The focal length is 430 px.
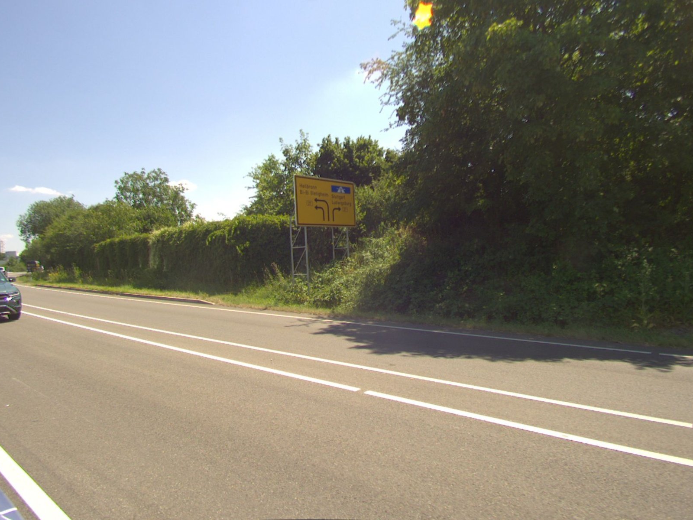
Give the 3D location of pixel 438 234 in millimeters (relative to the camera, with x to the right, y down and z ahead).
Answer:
(3460, -930, 16698)

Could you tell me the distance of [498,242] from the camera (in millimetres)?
14674

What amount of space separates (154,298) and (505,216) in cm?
1441

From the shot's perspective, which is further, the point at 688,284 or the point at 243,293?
the point at 243,293

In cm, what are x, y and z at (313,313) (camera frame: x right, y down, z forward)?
(-97, 151, 1262)

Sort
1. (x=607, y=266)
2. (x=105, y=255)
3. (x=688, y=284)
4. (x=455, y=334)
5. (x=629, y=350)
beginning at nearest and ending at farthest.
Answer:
(x=629, y=350) < (x=455, y=334) < (x=688, y=284) < (x=607, y=266) < (x=105, y=255)

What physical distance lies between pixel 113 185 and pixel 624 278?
49319 mm

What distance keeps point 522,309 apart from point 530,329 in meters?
1.85

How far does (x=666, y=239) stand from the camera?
39.6 ft

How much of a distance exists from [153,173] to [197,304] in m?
37.4

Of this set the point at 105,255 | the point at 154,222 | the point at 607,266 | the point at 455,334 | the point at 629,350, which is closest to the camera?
the point at 629,350

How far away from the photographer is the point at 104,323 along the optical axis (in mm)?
11128

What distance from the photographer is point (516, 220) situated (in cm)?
1507

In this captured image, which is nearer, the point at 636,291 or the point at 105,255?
the point at 636,291

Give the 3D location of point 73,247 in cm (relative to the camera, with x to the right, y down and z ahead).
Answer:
(-2697, -124, 4085)

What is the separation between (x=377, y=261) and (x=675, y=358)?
34.5 feet

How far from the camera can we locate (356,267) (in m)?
16.6

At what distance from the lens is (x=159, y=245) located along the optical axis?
919 inches

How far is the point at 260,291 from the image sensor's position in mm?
17010

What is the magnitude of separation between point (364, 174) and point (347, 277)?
7493mm

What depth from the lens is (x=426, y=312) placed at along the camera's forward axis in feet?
39.6

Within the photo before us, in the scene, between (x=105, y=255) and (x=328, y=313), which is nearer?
(x=328, y=313)

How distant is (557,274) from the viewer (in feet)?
39.4
